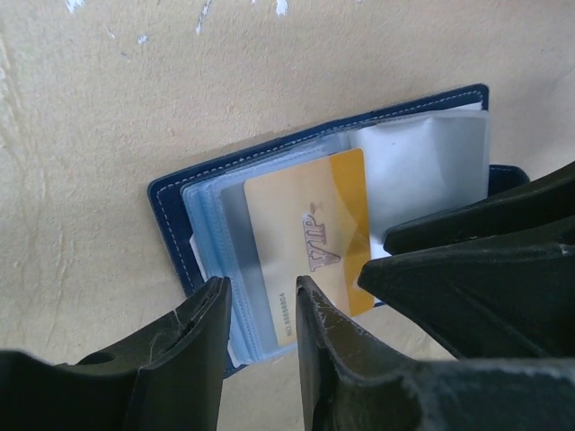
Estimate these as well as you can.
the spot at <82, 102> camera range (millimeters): 130
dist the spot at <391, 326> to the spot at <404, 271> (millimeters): 96
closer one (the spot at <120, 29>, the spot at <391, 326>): spot at <120, 29>
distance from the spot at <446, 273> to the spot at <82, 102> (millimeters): 139
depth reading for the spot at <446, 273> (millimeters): 136
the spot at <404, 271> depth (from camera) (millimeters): 147
